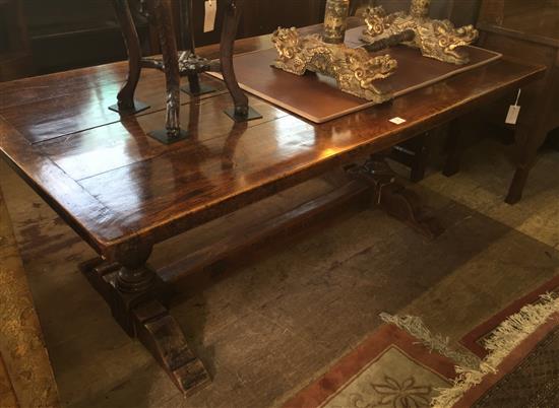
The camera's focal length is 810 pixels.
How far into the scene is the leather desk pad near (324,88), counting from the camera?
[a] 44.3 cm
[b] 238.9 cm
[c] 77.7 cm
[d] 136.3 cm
b
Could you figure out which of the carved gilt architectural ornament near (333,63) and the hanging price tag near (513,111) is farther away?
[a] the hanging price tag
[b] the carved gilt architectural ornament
a
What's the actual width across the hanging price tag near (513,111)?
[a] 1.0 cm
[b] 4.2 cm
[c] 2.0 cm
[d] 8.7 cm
b
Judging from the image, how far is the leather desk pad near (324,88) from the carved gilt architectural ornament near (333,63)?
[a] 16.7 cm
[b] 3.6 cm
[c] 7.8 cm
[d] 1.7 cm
c
